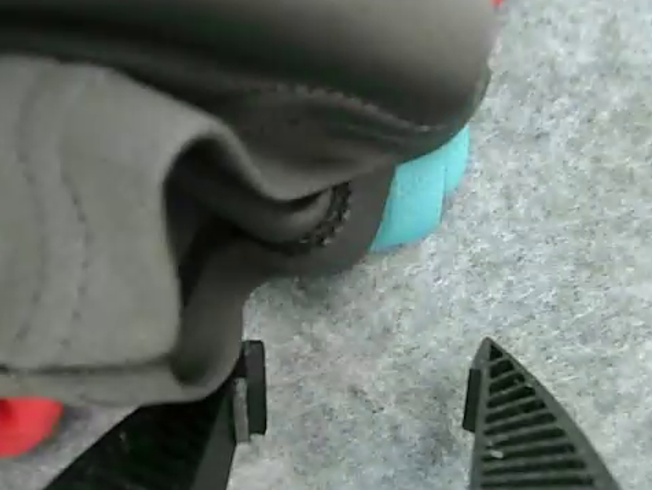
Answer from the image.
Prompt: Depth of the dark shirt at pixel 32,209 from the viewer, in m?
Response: 0.066 m

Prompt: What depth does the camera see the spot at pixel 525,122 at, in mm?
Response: 141 mm

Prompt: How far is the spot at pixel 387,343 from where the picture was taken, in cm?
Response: 14.3 cm

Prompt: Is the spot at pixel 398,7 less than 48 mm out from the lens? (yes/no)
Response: no

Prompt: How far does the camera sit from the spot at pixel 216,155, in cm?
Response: 7.2 cm

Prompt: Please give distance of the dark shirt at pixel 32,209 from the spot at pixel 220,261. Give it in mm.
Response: 48 mm

